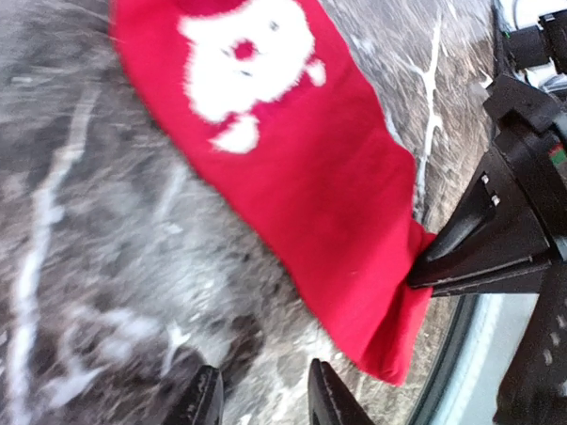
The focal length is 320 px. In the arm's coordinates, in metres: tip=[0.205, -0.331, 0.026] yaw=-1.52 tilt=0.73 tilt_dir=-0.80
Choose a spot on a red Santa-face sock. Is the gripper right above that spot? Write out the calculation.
Red Santa-face sock: pixel (242, 68)
Where the gripper would land: (238, 357)
Offset right in the picture ~ 0.001 m
Offset up in the picture ~ 0.100 m
Picture right, in the arm's axes = (cos(yaw), sin(yaw)) = (cos(-1.52), sin(-1.52)) = (0.051, -0.999)
Picture up, in the arm's axes = (-sin(yaw), cos(yaw)) = (0.999, 0.051)
Move = offset right * picture right + offset up * picture up = 0.001 * (0.051, -0.999) + 0.100 * (0.999, 0.051) = (0.100, 0.004) m
New position = tip + move = (0.205, -0.331) + (0.100, 0.004) = (0.305, -0.327) m
Distance to move = sqrt(0.100**2 + 0.004**2) = 0.100 m
Lined up (within 0.02 m)? 0.100 >= 0.02, so no
